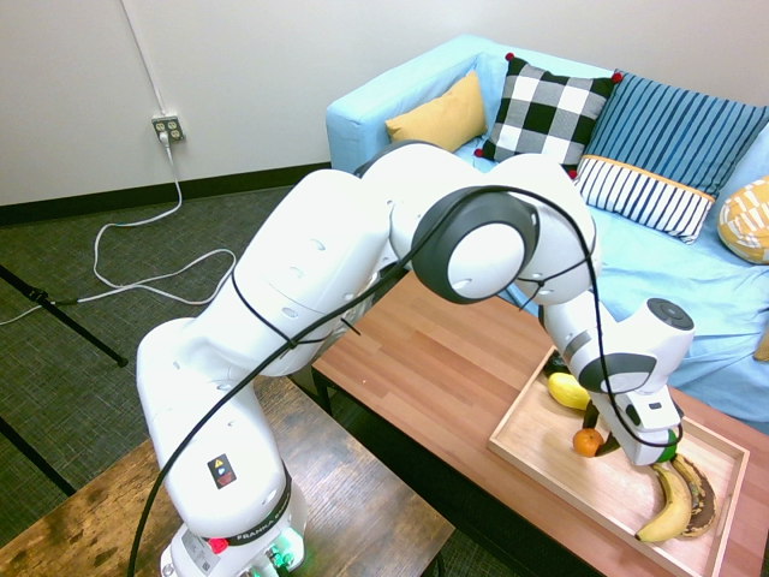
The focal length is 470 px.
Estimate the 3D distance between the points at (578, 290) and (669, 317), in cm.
22.5
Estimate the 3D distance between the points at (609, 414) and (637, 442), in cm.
7.4
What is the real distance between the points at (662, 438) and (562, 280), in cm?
39.2
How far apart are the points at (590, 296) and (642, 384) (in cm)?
14.7
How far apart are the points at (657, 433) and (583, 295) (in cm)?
34.0
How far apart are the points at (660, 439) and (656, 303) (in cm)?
21.4
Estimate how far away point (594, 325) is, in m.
0.685
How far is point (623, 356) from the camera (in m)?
0.644
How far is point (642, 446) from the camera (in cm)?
72.0
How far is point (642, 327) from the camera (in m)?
0.656
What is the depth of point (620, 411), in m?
0.781
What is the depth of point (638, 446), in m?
0.731
